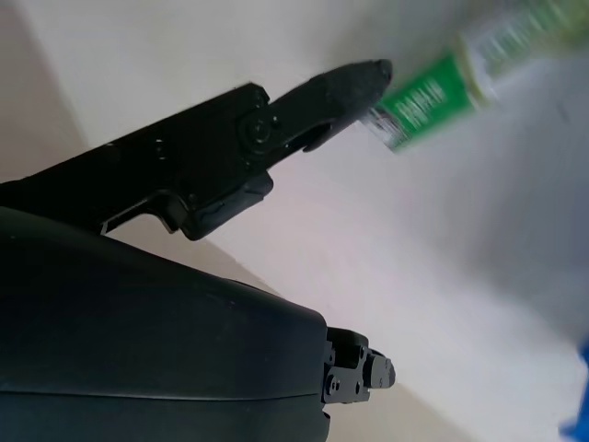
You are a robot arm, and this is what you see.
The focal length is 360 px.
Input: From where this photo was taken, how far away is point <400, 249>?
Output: Roughly 30.6 centimeters from the viewpoint.
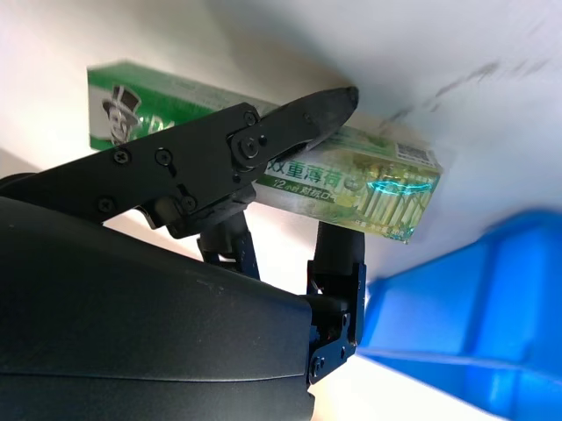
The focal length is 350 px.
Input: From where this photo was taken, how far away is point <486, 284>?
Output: Roughly 18.7 centimeters from the viewpoint.
